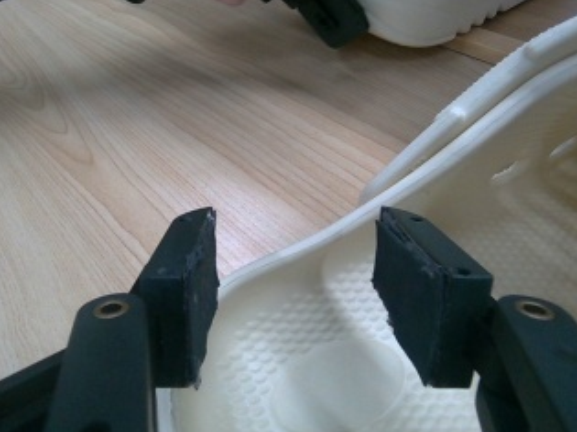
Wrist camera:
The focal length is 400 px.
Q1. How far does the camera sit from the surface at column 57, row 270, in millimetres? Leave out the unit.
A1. 180

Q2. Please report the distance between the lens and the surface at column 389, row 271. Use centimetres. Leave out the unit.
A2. 9.2

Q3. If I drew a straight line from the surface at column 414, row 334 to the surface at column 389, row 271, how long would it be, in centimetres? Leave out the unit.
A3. 1.6

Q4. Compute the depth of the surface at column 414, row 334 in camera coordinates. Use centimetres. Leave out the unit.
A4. 8.1

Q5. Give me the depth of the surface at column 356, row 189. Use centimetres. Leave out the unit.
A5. 20.3

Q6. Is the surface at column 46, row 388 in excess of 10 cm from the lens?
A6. nope

